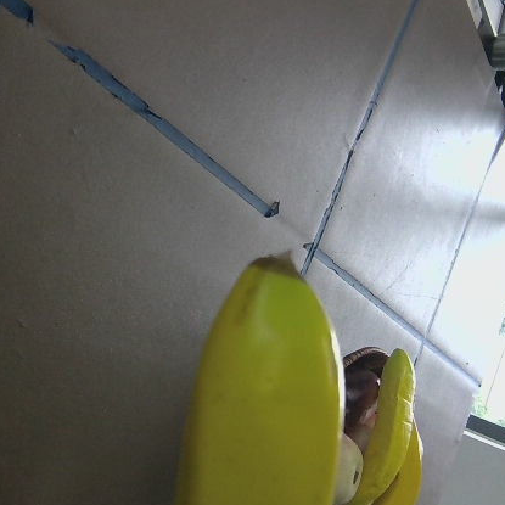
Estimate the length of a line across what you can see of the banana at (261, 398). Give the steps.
True span ≈ 3.3 cm
Edges: (195, 391), (341, 407)
Span in the image = √((341 - 195)² + (407 - 391)²) = 147 px
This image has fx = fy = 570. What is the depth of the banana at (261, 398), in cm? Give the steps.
Distance = focal length · true span / span in the image = 570 · 3.3 / 147 = 12.8 cm
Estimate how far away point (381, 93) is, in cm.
61.9
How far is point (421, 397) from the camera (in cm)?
92.1
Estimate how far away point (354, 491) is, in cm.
59.5
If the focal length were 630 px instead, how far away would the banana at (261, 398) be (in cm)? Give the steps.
Distance = focal length · true span / span in the image = 630 · 3.3 / 147 = 14.1 cm
